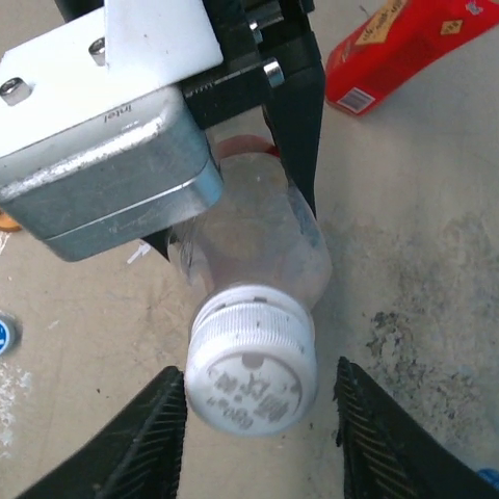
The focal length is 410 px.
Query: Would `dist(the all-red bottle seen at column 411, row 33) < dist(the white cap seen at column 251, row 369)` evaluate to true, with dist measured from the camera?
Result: no
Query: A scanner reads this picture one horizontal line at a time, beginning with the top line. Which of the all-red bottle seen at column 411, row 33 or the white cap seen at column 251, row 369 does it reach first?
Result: the all-red bottle
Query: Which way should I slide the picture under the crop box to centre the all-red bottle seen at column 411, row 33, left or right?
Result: left
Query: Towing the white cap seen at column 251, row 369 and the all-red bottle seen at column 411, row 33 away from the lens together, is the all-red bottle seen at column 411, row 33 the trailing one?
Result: no
